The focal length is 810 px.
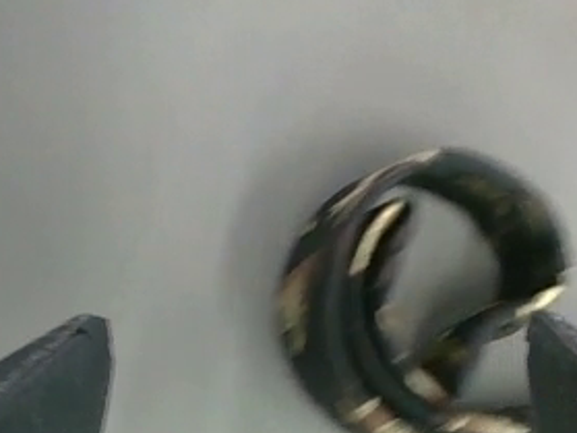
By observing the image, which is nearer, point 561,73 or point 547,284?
point 547,284

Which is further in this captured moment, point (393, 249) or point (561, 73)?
point (561, 73)

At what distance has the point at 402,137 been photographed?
0.281 metres

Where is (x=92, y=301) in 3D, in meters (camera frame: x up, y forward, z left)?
(-0.025, 0.238, 0.057)

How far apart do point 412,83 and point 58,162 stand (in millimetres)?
124

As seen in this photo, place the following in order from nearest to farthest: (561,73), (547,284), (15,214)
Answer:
(15,214) → (547,284) → (561,73)

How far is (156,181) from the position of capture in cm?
24.9

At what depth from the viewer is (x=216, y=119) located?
10.18 inches

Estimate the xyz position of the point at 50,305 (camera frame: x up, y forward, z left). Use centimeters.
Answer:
(-2.6, 23.4, 6.8)

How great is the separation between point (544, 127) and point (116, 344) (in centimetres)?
17.7

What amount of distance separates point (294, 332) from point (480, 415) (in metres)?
0.063

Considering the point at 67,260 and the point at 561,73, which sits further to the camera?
the point at 561,73

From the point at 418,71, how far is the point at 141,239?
0.379ft

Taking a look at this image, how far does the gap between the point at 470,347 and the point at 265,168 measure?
3.45 inches

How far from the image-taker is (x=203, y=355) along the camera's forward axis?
24.8cm

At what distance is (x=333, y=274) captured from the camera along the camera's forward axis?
230mm

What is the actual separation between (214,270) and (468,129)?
108 millimetres

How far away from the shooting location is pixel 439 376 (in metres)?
0.257

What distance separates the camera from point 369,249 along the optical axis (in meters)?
0.237

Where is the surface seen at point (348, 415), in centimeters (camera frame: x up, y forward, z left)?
(-5.8, 23.6, -1.8)

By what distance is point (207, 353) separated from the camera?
0.248 meters

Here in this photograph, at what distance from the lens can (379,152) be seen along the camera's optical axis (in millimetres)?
278

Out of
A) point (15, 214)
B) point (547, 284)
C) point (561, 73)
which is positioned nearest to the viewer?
point (15, 214)
